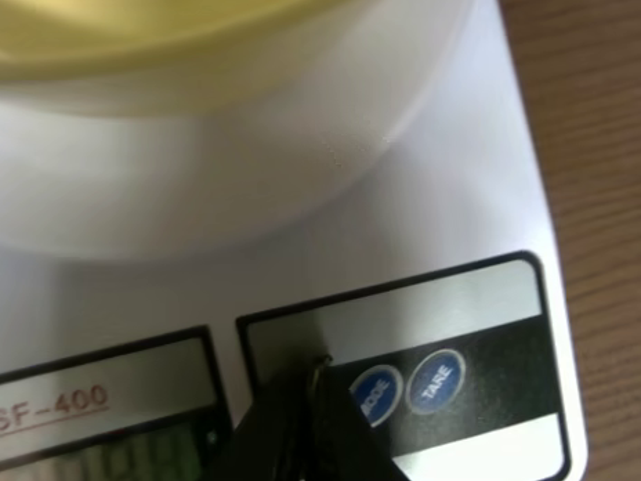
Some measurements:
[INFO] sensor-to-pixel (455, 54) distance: 99mm
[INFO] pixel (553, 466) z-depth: 105mm
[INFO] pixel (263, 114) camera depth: 88mm
